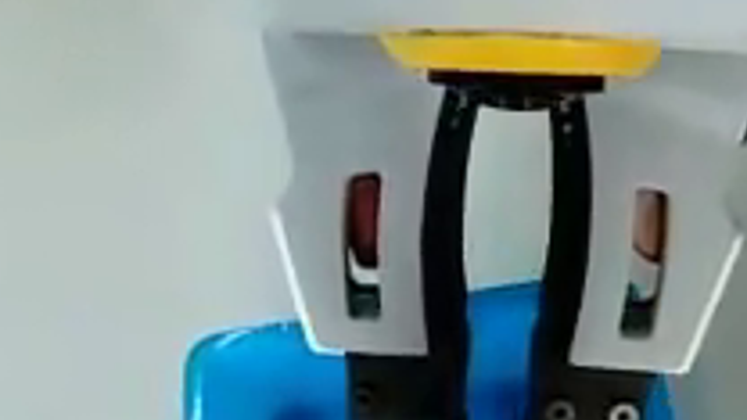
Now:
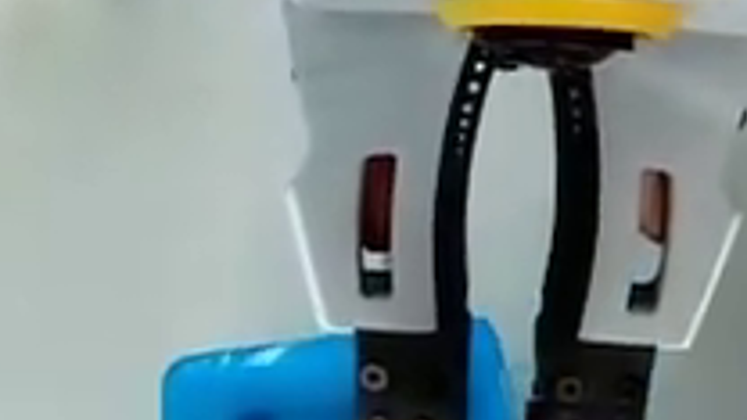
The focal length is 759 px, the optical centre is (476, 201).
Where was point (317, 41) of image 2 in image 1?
moved
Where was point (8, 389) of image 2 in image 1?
out of view
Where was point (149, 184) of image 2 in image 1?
[148, 135]
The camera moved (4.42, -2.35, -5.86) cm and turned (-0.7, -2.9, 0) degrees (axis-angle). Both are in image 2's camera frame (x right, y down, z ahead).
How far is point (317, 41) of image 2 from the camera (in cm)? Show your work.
Match in image 1: it moved, so can't triangulate
Depth ≈ 12.9 cm
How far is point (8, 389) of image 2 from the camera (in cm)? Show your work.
Match in image 1: out of view, so can't triangulate
Depth ≈ 30.8 cm
